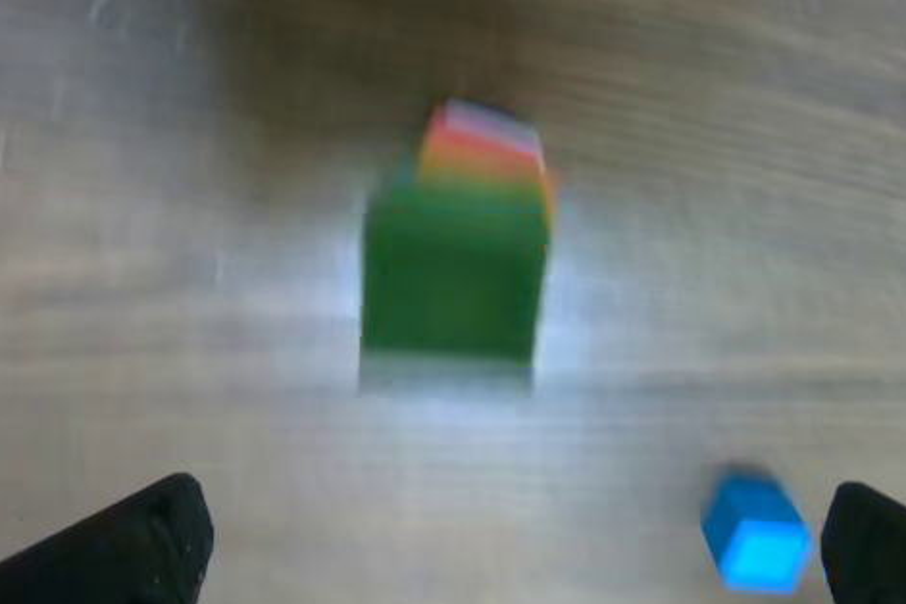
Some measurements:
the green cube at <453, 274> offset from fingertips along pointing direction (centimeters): 3.0
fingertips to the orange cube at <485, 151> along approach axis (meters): 0.071
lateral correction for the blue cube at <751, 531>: right
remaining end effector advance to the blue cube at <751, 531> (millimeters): 85
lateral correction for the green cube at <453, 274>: left
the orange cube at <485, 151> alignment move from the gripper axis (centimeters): left 0.8, then up 4.0
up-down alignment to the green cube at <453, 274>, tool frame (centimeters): up 2.8
